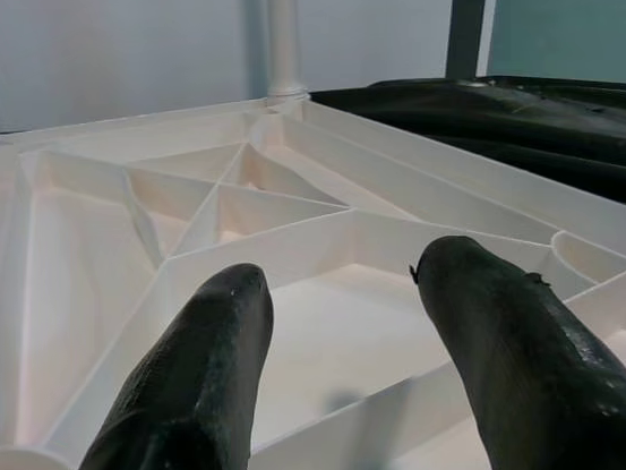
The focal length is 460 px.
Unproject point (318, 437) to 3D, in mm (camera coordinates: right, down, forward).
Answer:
(1, 49, 112)

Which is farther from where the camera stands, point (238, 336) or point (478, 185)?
point (478, 185)

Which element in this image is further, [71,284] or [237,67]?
[237,67]

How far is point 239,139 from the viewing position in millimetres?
412

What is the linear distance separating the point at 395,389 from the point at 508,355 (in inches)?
2.41

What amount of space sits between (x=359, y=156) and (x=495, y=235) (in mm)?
127

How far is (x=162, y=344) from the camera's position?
0.068 metres

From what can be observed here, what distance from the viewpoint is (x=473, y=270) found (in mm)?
84

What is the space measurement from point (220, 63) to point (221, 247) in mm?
417

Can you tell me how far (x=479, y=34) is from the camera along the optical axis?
2.484ft

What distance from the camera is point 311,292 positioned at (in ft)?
0.710

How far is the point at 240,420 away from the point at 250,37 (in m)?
0.558

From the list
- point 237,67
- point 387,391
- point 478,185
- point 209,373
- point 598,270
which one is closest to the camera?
point 209,373

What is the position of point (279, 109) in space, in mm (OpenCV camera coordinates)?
(-34, -126, 457)

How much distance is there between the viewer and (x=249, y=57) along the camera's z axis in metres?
0.562

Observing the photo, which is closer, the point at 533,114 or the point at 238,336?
the point at 238,336

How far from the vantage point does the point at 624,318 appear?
18.0cm

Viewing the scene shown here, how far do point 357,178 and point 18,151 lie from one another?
259 mm

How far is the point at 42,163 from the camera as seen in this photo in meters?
0.337

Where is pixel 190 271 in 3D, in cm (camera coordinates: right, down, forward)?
(-5.1, 1.5, 19.2)

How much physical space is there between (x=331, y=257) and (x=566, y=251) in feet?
0.358

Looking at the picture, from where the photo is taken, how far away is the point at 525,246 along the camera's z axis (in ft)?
0.688

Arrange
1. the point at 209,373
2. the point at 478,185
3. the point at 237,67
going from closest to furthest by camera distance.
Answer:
1. the point at 209,373
2. the point at 478,185
3. the point at 237,67
